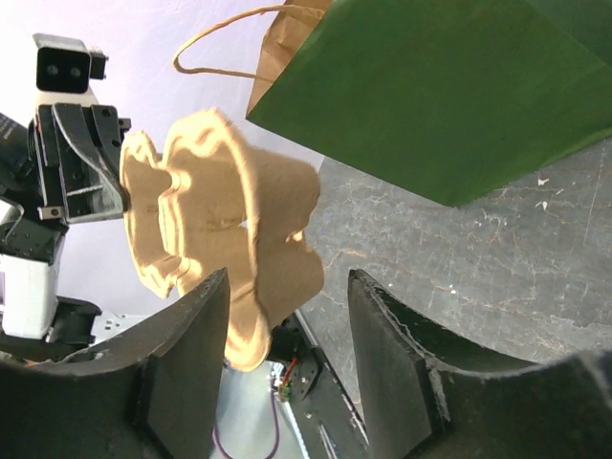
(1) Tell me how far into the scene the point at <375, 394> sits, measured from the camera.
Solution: 10.0 cm
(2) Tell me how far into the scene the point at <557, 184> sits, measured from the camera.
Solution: 39.0 cm
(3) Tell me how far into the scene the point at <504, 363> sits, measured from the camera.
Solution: 6.7 cm
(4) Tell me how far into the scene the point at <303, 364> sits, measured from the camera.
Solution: 68.1 cm
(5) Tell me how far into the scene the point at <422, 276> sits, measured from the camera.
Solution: 51.1 cm
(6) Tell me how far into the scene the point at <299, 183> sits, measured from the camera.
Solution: 16.0 cm
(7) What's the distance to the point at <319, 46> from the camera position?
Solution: 28.9 cm
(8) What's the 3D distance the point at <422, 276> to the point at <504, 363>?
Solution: 46.0 cm
